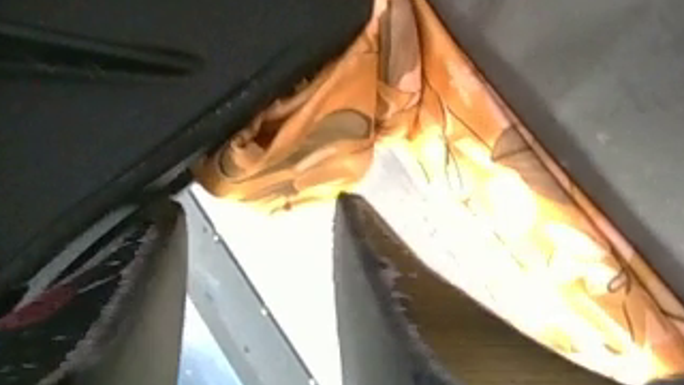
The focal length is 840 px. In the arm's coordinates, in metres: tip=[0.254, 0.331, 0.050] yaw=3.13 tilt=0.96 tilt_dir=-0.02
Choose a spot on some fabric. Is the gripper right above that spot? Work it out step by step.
Fabric: pixel (400, 90)
Going straight down, the gripper lands at: (288, 200)
Offset right in the picture ≈ -0.001 m
Offset up in the picture ≈ 0.013 m
Picture right, in the arm's axes = (cos(yaw), sin(yaw)) = (cos(3.13), sin(3.13)) = (-1.000, 0.012)
Picture up, in the arm's axes = (-sin(yaw), cos(yaw)) = (-0.012, -1.000)
Move = offset right × picture right + offset up × picture up = -0.001 × (-1.000, 0.012) + 0.013 × (-0.012, -1.000) = (0.001, -0.013) m
Target = tip + move = (0.254, 0.331) + (0.001, -0.013) = (0.255, 0.318) m
Distance to move = √(0.001² + (-0.013)²) = 0.013 m
Lined up (within 0.02 m)? 0.013 < 0.02, so yes
